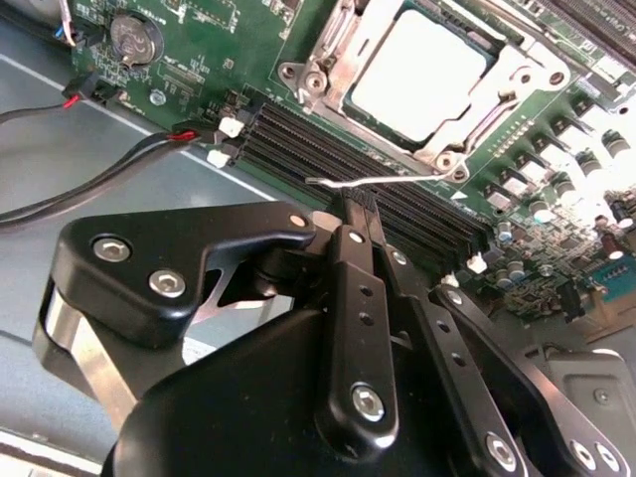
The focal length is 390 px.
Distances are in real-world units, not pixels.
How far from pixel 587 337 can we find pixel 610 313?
1.8 cm

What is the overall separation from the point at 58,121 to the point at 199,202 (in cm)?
7.5

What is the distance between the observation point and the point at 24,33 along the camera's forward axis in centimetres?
19.9

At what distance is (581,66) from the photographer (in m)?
0.149

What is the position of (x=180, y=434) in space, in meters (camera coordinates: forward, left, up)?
(0.053, 0.019, -0.027)

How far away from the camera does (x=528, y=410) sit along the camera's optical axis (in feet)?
0.293

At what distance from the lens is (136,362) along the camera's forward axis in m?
0.068

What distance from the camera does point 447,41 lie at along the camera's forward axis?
14.5cm

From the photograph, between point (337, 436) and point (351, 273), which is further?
point (351, 273)

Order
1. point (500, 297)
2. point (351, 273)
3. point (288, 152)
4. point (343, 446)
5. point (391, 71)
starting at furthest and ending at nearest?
point (500, 297) → point (288, 152) → point (391, 71) → point (351, 273) → point (343, 446)

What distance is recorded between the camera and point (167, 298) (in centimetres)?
7.1

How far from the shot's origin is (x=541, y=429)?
0.084 meters

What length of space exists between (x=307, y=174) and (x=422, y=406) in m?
0.146

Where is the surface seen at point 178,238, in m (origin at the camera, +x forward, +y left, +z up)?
(0.086, 0.030, 0.000)

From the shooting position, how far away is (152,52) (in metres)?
0.173

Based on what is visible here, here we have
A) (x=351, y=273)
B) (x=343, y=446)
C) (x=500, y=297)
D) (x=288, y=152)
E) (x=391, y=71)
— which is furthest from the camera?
(x=500, y=297)

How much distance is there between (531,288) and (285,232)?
190mm

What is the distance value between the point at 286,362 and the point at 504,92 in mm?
145

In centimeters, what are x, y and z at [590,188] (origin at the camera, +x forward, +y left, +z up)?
(18.2, -12.8, 2.2)

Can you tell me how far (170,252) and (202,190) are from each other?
0.407ft

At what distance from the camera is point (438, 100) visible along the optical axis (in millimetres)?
162

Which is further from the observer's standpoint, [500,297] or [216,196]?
[500,297]
